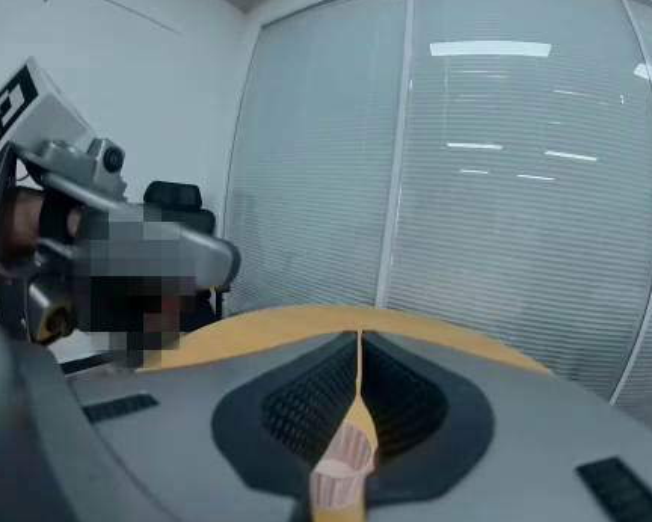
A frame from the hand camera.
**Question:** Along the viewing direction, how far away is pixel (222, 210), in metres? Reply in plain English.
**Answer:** Looks like 1.42 m.

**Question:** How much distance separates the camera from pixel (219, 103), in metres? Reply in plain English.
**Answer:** The depth is 1.36 m.

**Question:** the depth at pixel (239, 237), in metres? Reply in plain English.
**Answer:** About 1.38 m.

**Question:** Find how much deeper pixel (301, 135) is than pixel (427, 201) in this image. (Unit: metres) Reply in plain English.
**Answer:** Pixel (301, 135) is farther by 0.26 m.

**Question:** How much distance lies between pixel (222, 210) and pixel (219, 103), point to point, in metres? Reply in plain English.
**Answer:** Best guess: 0.81 m.

